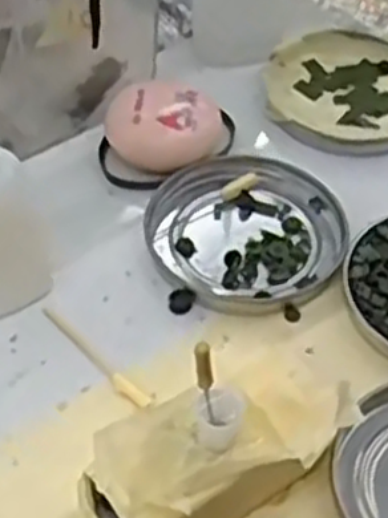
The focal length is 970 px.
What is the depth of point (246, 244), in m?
0.388
